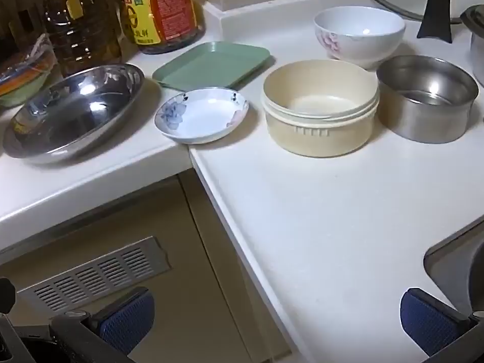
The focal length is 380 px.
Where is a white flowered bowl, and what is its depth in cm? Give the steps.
Position in the image: (200, 116)
Opposite edges: (155, 126), (248, 106)
Size in pixels = sqrt((248 - 155)^2 + (126 - 106)^2) = 95 px
Actual size: about 10.3 cm
Distance from the camera = focal length * actual size / size in pixels = 380 * 10.3 / 95 = 41.2 cm
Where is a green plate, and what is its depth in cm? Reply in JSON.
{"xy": [211, 64], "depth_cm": 52.0}
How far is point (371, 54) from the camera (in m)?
0.44
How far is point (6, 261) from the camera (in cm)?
39.9
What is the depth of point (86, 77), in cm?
48.7
